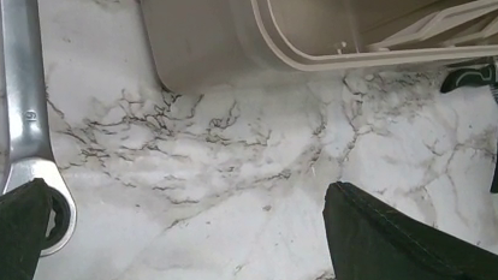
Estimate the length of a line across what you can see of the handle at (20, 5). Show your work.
True size ~ 1.7 cm
Endpoints: (2, 7), (38, 5)
Size in pixels = sqrt((38 - 2)**2 + (7 - 5)**2) = 36 px
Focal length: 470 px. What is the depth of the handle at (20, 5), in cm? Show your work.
Distance from the camera = focal length * true size / size in pixels = 470 * 1.7 / 36 = 22.2 cm
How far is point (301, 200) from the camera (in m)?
0.32
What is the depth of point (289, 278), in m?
0.30
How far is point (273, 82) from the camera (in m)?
0.32
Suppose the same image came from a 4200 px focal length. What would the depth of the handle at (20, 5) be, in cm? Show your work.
Distance from the camera = focal length * true size / size in pixels = 4200 * 1.7 / 36 = 198.3 cm
